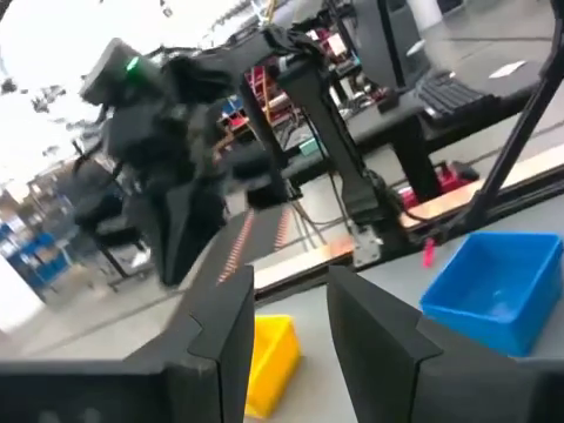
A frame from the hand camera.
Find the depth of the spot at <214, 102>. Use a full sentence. From where the picture was taken, the spot at <214, 102> is about 0.409 m away.
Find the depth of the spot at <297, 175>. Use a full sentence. From where the picture was taken, the spot at <297, 175> is about 1.147 m away.
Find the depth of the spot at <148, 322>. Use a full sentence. From where the picture was taken, the spot at <148, 322> is about 3.407 m away.
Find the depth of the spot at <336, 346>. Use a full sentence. From where the picture was taken, the spot at <336, 346> is about 0.096 m away.
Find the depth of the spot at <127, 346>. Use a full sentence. From where the picture was taken, the spot at <127, 346> is about 3.226 m away.
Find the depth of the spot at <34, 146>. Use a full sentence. From where the picture was taken, the spot at <34, 146> is about 4.613 m away.
